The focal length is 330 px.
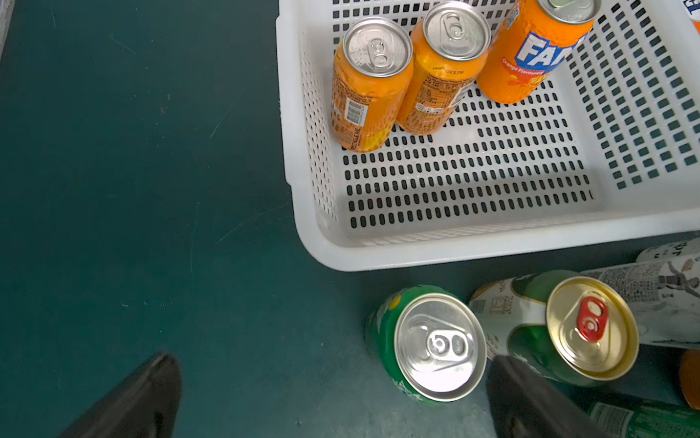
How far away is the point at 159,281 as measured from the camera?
1.012ft

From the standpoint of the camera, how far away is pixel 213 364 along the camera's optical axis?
0.969 ft

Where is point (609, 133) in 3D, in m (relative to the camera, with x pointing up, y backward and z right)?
(0.082, -0.340, 0.262)

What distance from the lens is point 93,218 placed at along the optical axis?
318 millimetres

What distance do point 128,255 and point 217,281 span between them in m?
0.091

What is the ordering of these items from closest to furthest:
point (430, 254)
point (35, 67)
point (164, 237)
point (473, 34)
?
point (430, 254) < point (473, 34) < point (164, 237) < point (35, 67)

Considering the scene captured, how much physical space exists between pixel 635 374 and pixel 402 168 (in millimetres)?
266

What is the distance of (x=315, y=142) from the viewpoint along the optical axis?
0.273 metres

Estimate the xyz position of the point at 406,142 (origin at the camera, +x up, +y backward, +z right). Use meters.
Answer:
(0.080, -0.357, 0.061)

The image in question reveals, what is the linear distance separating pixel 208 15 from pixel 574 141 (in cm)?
44.9

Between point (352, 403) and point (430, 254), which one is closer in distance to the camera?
point (430, 254)

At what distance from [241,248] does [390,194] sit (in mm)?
156

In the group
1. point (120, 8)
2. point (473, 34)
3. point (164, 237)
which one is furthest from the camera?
point (120, 8)

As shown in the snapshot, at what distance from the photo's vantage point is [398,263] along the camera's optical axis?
22.0 cm

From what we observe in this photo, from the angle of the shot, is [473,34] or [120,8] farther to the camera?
[120,8]

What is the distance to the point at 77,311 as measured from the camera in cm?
29.8

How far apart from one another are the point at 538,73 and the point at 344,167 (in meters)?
0.202

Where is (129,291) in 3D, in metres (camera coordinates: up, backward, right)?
(-0.063, -0.305, -0.207)

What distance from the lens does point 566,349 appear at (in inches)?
8.13

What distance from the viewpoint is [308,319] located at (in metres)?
0.309

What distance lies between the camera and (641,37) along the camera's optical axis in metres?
0.303

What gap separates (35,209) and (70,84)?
0.139m

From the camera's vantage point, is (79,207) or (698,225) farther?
(79,207)
